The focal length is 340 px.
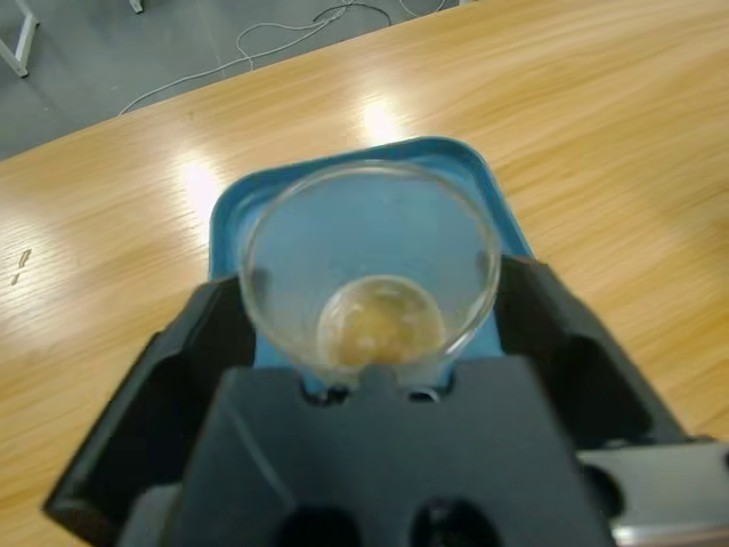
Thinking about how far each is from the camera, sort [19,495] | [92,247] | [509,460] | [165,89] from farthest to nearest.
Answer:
1. [165,89]
2. [92,247]
3. [19,495]
4. [509,460]

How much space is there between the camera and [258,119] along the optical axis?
269 millimetres

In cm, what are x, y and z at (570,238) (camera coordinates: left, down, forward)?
(-11.8, -2.0, 19.2)

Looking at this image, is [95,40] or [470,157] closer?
[470,157]

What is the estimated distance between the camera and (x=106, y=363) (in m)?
0.181

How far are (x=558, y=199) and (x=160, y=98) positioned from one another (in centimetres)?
192.3

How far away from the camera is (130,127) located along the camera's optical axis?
0.279 m

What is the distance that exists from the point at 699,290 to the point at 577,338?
6.29 inches

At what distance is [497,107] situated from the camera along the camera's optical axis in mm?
251

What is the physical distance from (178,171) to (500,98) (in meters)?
0.239

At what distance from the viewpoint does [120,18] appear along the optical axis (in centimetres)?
208.3

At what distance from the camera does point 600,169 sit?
0.214 meters

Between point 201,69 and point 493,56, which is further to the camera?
point 201,69

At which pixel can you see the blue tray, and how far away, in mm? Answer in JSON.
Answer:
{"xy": [227, 216], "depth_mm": 218}

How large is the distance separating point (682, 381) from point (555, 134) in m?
0.168

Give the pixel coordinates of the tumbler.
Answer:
(372,273)

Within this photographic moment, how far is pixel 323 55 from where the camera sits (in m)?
0.302

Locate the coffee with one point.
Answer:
(379,326)

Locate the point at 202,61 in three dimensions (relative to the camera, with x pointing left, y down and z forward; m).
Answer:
(0.796, -1.042, 1.743)

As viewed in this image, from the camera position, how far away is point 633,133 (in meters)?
0.226
